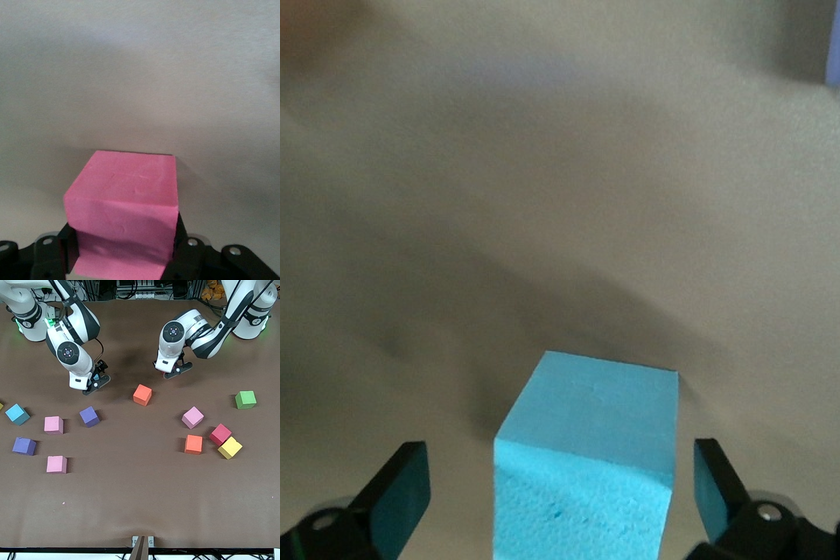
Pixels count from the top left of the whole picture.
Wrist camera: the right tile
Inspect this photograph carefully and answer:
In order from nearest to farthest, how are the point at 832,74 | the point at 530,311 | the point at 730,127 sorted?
1. the point at 832,74
2. the point at 730,127
3. the point at 530,311

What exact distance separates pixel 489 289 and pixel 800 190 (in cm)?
12.7

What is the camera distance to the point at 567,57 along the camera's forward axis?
0.514 ft

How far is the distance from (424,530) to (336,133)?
212 mm

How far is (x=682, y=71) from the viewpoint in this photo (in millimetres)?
149

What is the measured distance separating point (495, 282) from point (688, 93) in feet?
0.346

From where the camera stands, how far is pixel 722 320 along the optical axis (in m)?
0.174

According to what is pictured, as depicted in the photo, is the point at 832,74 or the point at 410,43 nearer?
the point at 832,74

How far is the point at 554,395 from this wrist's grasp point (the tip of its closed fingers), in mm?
18

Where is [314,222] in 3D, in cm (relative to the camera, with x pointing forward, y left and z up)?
(20.5, 10.8, 2.5)

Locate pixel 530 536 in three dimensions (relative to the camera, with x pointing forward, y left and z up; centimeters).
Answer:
(15.0, 1.0, -8.5)

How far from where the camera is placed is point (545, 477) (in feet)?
0.463

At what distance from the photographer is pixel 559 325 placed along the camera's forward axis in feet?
0.632

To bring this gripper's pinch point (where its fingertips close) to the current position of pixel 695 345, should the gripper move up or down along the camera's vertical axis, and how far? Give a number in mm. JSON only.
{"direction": "up", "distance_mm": 33}

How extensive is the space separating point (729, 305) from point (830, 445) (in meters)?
0.077

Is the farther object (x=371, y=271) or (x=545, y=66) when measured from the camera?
(x=371, y=271)

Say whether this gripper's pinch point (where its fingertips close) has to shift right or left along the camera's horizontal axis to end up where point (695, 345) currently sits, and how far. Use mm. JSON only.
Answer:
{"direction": "right", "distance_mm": 55}

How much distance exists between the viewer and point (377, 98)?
17.9 centimetres

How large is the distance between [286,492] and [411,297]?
166 mm

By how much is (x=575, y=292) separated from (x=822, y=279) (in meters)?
0.094

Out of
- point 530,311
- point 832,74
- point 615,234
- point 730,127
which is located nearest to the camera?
point 832,74

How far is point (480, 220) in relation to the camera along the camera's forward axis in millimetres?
185

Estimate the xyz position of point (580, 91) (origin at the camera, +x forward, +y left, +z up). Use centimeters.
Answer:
(15.9, -0.7, 6.7)

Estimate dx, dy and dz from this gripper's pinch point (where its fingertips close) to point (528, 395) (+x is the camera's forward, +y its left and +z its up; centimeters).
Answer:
(0.3, 1.2, 1.8)

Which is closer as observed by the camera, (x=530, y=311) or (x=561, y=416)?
(x=561, y=416)

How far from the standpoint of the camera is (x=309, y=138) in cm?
19.2

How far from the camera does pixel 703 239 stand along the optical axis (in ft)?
0.543
